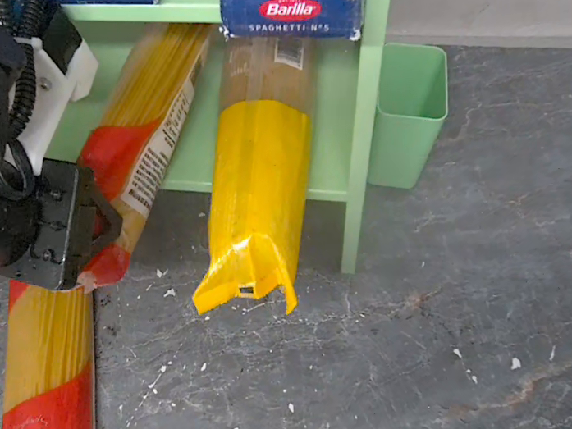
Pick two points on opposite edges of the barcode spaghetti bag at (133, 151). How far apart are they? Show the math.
True span ≈ 5.9 cm
Endpoints: (90, 134), (168, 165)
Span in the image = √((168 − 90)² + (165 − 134)²) = 84 px
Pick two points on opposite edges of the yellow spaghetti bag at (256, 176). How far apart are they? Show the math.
True span ≈ 6.7 cm
Endpoints: (214, 172), (306, 181)
Span in the image = √((306 − 214)² + (181 − 172)²) = 92 px
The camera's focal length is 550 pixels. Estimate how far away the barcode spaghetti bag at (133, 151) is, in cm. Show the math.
Distance = focal length × true span / span in the image = 550 × 5.9 / 84 = 38.6 cm
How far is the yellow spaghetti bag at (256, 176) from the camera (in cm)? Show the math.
Distance = focal length × true span / span in the image = 550 × 6.7 / 92 = 40.1 cm
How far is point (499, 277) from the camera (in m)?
0.51
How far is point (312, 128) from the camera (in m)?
0.44
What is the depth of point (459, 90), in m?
0.63
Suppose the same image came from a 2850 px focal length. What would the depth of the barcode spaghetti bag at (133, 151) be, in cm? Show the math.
Distance = focal length × true span / span in the image = 2850 × 5.9 / 84 = 200.2 cm
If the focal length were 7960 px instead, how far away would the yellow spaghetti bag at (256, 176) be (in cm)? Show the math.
Distance = focal length × true span / span in the image = 7960 × 6.7 / 92 = 579.7 cm
